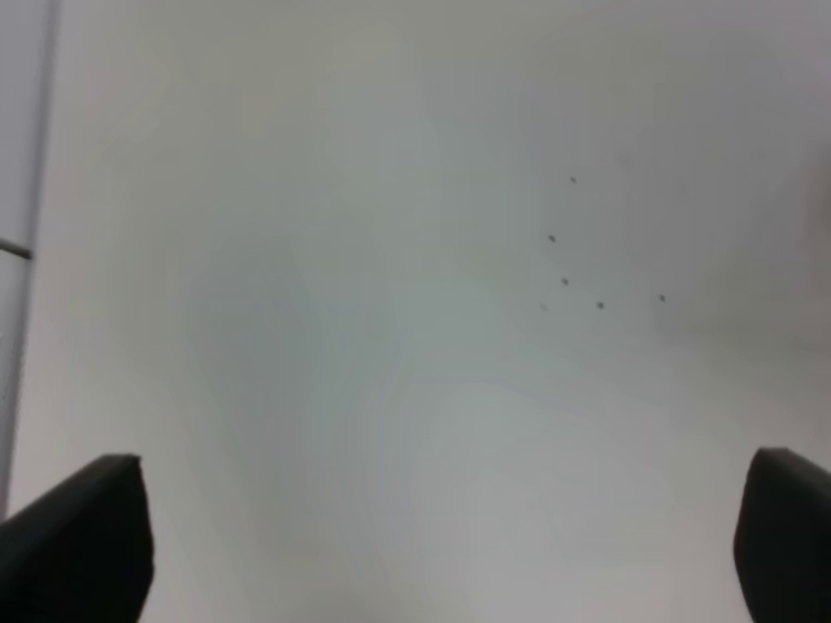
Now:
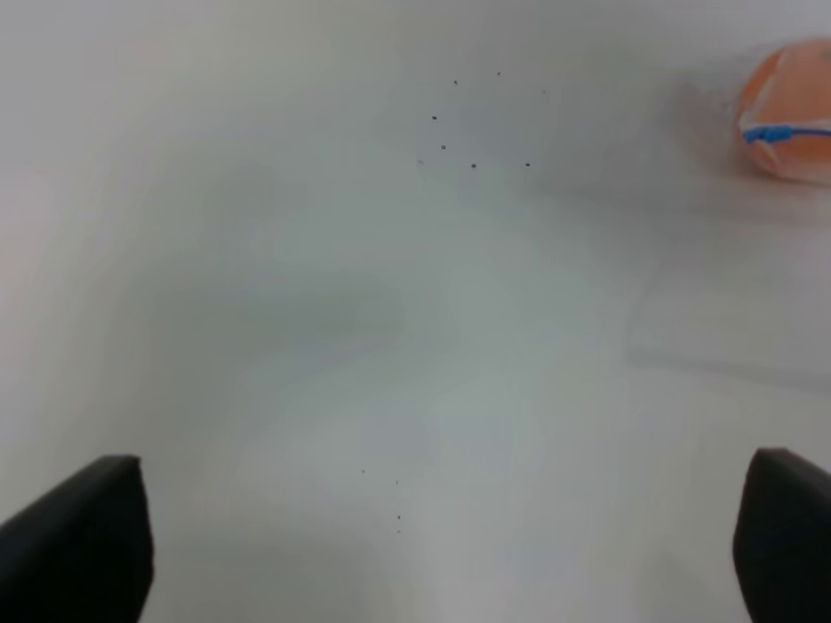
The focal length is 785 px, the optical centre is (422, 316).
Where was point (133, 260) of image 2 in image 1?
[240, 463]
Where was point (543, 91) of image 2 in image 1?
[677, 186]
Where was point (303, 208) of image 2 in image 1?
[406, 382]
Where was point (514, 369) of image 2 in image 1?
[661, 579]
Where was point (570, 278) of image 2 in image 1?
[720, 455]
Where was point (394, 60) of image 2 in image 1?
[485, 159]
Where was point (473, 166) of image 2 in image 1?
[595, 307]
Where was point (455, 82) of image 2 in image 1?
[563, 184]
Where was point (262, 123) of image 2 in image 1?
[344, 271]
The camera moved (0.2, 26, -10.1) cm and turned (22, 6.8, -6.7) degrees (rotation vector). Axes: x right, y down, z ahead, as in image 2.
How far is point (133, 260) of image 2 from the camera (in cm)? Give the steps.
In image 1: (240, 463)
Lens distortion: small
Without the rotation = (240, 463) rotated by (-22, -6.8, 6.7) degrees = (59, 797)
Shift in y = 797 - 260 = 537 px
Pixels from centre = 797 - 316 = 481 px
Depth = (focal length * move down - pixels from centre * move ahead) / shift = (785 * 26 - 481 * (-10.1)) / 537 = (20410 - (-4858.1)) / 537 = 25268.1 / 537 = 47.1 cm
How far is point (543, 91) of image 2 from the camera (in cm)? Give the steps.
In image 1: (677, 186)
Lens distortion: small
Without the rotation = (677, 186) rotated by (-22, -6.8, 6.7) degrees = (575, 516)
Shift in y = 516 - 91 = 425 px
Pixels from centre = 516 - 316 = 200 px
Depth = (focal length * move down - pixels from centre * move ahead) / shift = (785 * 26 - 200 * (-10.1)) / 425 = (20410 - (-2020)) / 425 = 22430 / 425 = 52.8 cm
